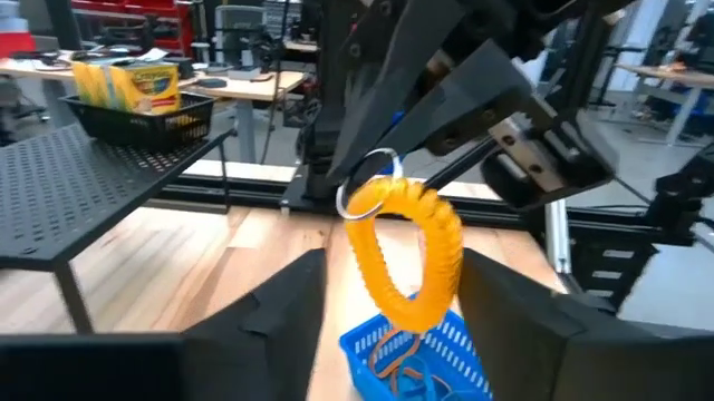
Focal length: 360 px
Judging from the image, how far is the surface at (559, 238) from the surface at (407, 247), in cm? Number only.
22.6
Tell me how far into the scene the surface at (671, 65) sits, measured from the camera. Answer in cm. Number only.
441.3
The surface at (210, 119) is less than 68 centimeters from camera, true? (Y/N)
Y
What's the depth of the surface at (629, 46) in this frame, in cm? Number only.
468.8
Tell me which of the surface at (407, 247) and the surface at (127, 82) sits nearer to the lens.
surface at (127, 82)
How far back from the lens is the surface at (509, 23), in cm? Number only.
14.3
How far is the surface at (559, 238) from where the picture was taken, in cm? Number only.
53.4
